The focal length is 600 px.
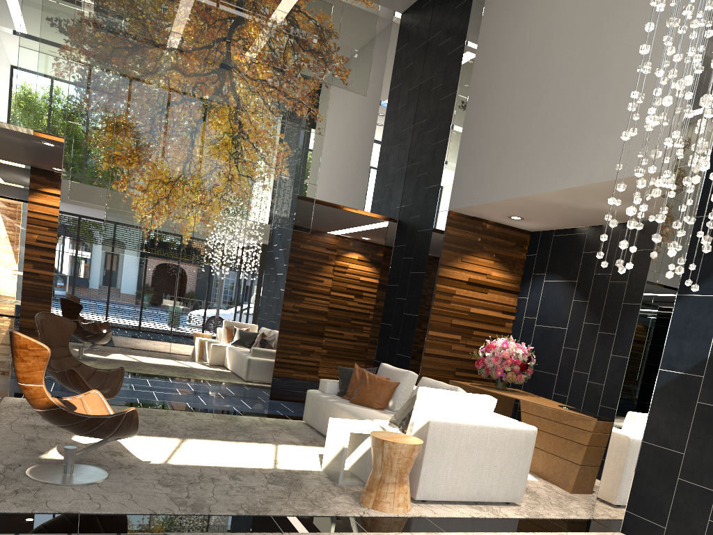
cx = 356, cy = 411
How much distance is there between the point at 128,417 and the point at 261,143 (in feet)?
14.2

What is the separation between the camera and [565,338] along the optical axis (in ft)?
23.7

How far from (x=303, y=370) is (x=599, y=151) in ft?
23.9

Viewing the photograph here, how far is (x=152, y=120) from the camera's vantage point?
6.35 m

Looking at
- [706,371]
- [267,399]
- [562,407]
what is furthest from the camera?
[267,399]

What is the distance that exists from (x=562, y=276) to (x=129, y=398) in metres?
5.36

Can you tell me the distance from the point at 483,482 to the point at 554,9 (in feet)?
15.7

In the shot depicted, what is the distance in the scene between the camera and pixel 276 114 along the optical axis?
22.4 feet

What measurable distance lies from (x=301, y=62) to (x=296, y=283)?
473 centimetres

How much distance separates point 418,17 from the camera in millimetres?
8164

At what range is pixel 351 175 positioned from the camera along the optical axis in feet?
27.1

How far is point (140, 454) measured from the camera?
185 inches

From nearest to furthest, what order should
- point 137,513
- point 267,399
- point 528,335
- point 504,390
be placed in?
point 137,513 → point 504,390 → point 528,335 → point 267,399

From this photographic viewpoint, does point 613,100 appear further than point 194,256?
No

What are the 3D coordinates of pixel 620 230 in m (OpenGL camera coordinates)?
(2.90, 1.99, -6.59)

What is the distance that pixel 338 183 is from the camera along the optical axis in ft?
26.9

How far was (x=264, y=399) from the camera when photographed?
8417 millimetres

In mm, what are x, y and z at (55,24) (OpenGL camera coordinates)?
(-2935, 3778, -5852)

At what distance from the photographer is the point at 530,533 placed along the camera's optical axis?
14.1ft

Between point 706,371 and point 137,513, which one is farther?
point 706,371

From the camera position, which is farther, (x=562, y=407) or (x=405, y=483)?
(x=562, y=407)

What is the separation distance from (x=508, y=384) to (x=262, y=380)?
3367 mm

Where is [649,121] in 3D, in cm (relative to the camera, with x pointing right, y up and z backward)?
(133, 131, -272)
